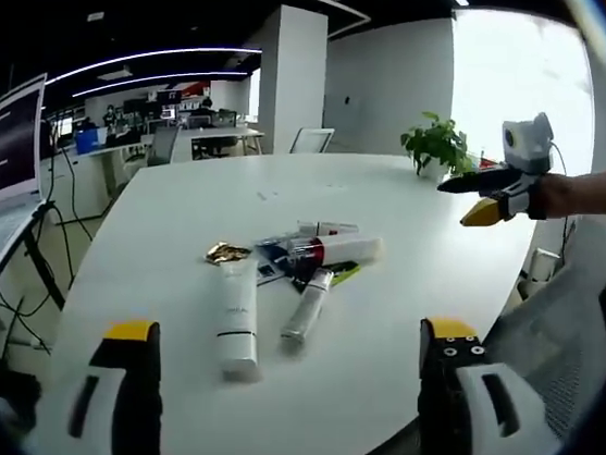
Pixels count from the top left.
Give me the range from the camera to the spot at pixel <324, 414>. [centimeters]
16.3 centimeters

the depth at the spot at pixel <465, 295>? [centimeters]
31.1 centimeters

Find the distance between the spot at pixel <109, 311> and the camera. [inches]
8.6 inches

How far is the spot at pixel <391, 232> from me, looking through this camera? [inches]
19.6 inches

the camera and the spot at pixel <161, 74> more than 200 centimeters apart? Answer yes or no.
Yes

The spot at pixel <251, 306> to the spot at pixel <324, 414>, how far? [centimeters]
14.9 centimeters

